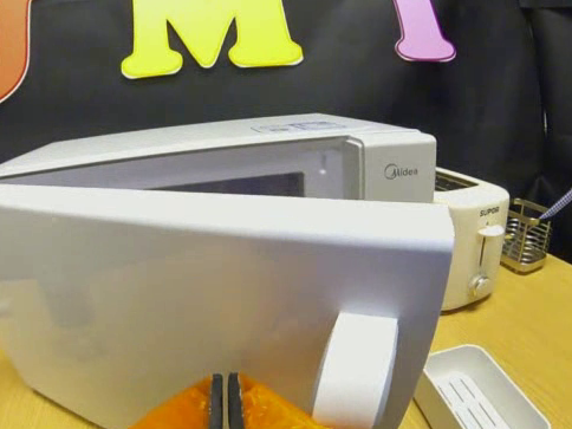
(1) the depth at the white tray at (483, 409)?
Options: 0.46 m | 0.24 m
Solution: 0.24 m
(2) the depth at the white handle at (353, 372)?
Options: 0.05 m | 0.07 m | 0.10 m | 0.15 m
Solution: 0.10 m
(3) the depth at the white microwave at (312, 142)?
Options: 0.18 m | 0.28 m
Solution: 0.28 m
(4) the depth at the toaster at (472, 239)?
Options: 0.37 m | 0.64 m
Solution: 0.37 m
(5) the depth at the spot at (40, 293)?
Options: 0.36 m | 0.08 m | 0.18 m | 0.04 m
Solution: 0.18 m
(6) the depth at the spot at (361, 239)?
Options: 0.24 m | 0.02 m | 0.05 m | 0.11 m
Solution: 0.11 m
